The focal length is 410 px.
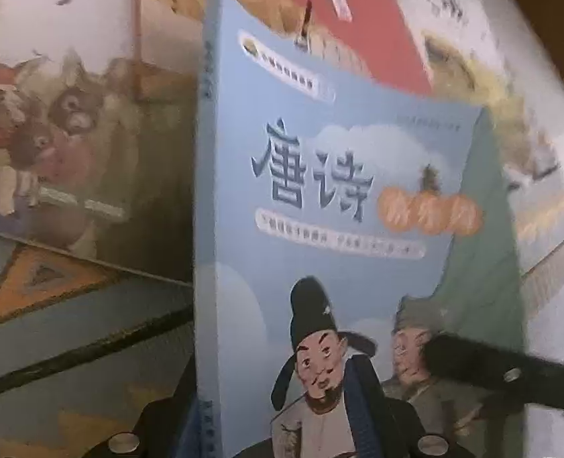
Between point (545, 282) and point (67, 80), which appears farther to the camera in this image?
point (545, 282)

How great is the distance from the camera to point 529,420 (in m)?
0.21

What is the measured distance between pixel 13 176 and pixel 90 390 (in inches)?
3.19

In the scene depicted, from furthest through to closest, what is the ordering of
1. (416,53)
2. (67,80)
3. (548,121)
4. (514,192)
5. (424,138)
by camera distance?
1. (548,121)
2. (514,192)
3. (416,53)
4. (424,138)
5. (67,80)

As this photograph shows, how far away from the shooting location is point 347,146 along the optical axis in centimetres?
17.0

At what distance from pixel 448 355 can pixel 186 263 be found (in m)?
0.11

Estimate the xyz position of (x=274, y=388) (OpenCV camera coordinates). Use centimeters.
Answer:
(-0.2, 5.2, 12.8)

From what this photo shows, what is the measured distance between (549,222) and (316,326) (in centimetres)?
24.5

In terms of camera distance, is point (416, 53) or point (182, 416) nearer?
point (182, 416)

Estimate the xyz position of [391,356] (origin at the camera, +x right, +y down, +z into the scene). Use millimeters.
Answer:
(45, 52, 159)

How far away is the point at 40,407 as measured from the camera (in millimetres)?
110

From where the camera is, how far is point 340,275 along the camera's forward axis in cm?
15.5

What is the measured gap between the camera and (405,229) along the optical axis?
17.5cm

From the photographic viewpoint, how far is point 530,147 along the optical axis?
29.2 centimetres

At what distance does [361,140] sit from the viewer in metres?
0.17

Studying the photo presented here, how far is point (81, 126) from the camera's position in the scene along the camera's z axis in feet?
0.47

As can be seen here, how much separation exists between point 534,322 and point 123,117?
0.885ft

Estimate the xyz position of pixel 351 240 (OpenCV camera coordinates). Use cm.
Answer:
(2.8, 0.4, 16.2)

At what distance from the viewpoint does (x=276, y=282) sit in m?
0.14

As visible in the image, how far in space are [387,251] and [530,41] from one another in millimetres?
419

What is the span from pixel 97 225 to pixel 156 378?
0.188 ft

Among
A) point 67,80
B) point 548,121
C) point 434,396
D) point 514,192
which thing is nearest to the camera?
point 67,80

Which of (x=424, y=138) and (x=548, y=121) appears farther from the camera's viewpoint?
(x=548, y=121)
